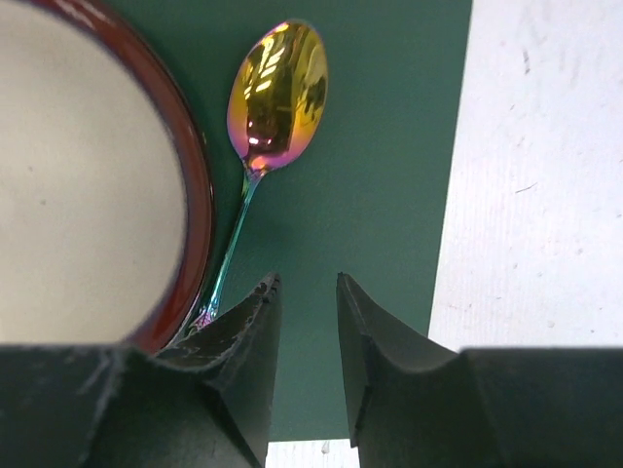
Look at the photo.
Distance between the plate at 79,175 and the spot at pixel 574,149 please
(Unit: millimetres) Return JSON. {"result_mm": 260}
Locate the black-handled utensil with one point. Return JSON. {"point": null}
Give a pixel on the placemat, and its distance along the optical axis in millimetres. Return JSON. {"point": [380, 195], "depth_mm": 202}
Locate a spoon with one point. Return JSON. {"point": [277, 93]}
checking depth order, the spot at pixel 364,406 or the spot at pixel 474,342 nearer the camera? Return JSON. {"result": "spot at pixel 364,406"}
